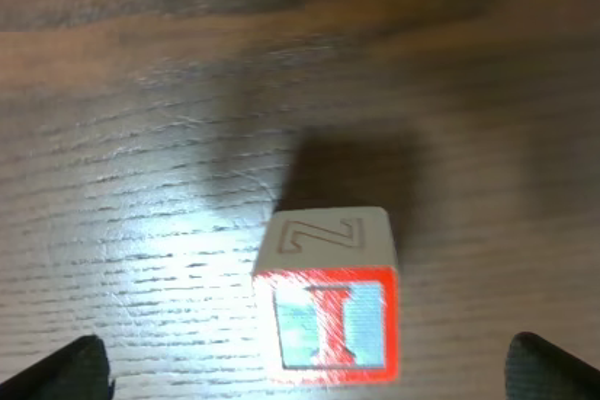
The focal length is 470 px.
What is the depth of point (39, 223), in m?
0.13
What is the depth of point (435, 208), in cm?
11.9
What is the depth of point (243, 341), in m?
0.14
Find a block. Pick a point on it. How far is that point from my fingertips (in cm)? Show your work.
Where the fingertips would meet: at (299, 372), depth ≈ 9.5 cm
Block: at (326, 272), depth ≈ 9.4 cm
Ahead = object depth − fingertip depth = 9.4 − 9.5 = -0.1 cm
Right of the fingertips ≈ 0.5 cm
Down from the fingertips ≈ -2.0 cm
Total distance = √(ahead² + right² + down²) = √((-0.1)² + 0.5² + (-2.0)²) = 2.1 cm
